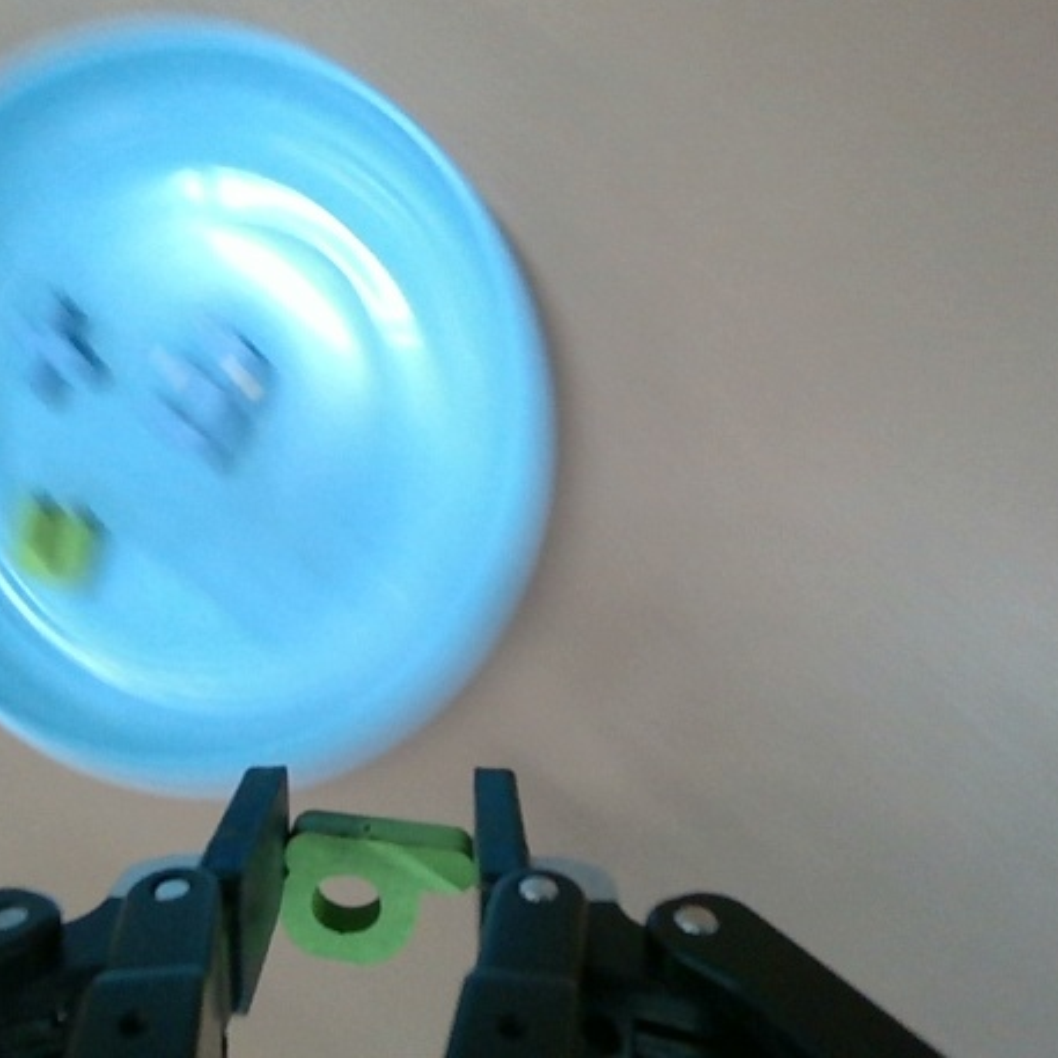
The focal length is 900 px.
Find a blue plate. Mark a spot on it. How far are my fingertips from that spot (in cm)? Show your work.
Where the fingertips would meet: at (377, 851), depth ≈ 16.4 cm
Blue plate: at (190, 427), depth ≈ 25.5 cm
Ahead = object depth - fingertip depth = 25.5 - 16.4 = 9.1 cm
Right of the fingertips ≈ -5.9 cm
Down from the fingertips ≈ -8.6 cm
Total distance = sqrt(ahead^2 + right^2 + down^2) = sqrt(9.1^2 + (-5.9)^2 + (-8.6)^2) = 13.8 cm
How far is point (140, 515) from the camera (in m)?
0.261
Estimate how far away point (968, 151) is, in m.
0.221
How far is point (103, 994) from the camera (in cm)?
8.9
